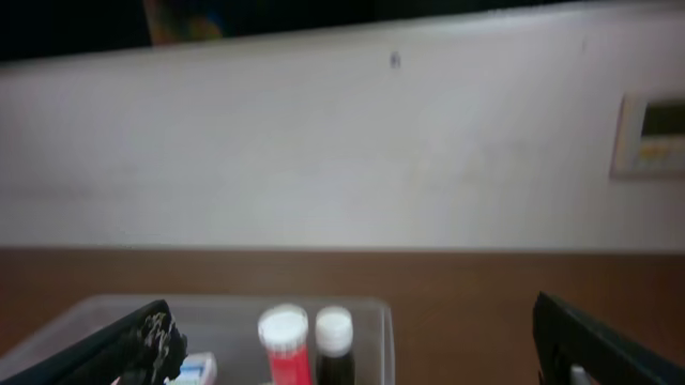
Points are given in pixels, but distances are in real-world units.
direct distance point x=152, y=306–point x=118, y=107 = 73.1 centimetres
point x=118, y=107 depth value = 67.5 centimetres
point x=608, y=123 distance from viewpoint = 54.8 centimetres
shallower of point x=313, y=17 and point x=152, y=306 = point x=152, y=306
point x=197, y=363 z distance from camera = 35.9 centimetres
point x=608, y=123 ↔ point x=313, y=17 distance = 51.4 centimetres
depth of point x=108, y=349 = 6.9 centimetres
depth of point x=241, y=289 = 54.1 centimetres
